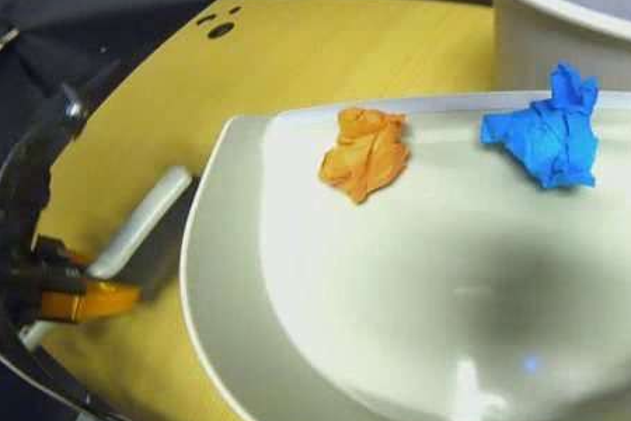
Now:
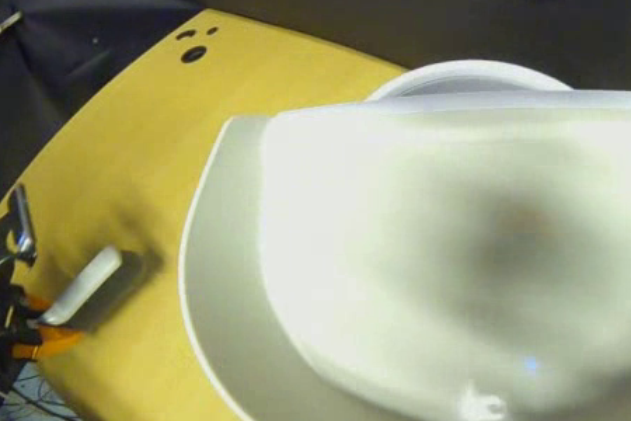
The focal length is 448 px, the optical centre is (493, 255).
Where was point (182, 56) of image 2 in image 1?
[208, 34]
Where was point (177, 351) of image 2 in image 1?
hidden
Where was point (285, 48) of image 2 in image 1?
[322, 6]
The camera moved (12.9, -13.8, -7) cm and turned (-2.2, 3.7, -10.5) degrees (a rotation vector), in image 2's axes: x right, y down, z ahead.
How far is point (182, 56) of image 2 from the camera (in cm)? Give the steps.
In image 1: (208, 34)
Lens distortion: too large to triangulate
Depth by eye ≈ 61.7 cm
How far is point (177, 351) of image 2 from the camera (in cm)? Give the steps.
In image 1: hidden, so can't triangulate
Depth by eye ≈ 42.1 cm
